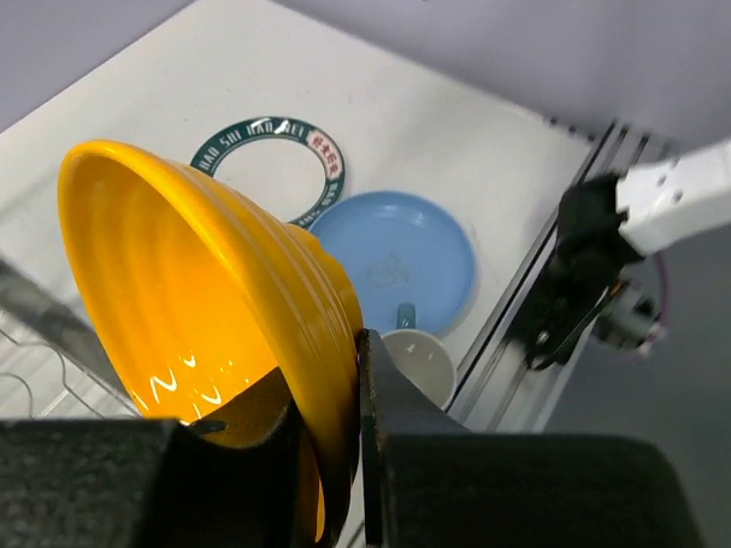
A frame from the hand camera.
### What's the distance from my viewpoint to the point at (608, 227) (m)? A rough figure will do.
0.41

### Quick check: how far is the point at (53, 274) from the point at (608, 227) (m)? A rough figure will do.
0.60

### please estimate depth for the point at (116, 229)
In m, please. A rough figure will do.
0.16

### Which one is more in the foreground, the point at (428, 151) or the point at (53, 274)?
point at (53, 274)

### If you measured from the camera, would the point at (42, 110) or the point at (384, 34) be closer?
point at (42, 110)

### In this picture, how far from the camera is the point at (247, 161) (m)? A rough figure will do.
0.63

